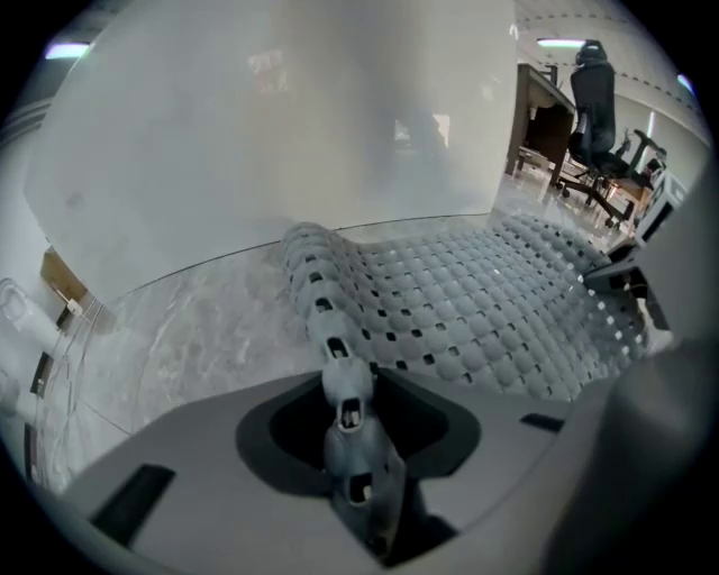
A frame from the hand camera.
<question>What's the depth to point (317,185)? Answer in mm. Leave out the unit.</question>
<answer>247</answer>
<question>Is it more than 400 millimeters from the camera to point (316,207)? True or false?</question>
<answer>False</answer>
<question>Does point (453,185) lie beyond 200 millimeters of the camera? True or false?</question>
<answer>True</answer>
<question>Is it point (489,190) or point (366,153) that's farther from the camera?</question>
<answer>point (489,190)</answer>
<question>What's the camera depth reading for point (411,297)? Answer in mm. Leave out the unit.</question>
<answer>167</answer>
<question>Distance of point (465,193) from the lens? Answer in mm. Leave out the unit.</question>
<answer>293</answer>
